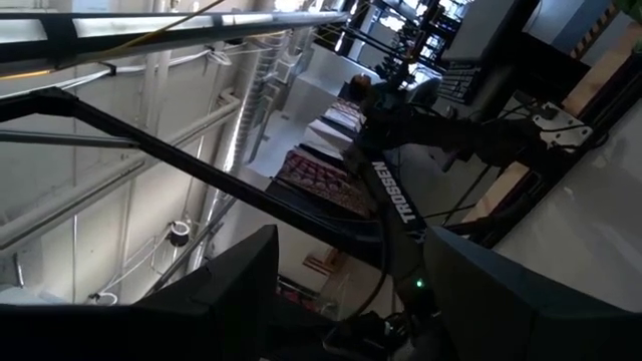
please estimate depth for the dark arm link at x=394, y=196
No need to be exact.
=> Depth: 39 cm.
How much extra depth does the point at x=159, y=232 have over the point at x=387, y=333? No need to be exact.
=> The point at x=159, y=232 is farther by 376 cm.
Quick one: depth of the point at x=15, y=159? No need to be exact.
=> It's about 220 cm away.
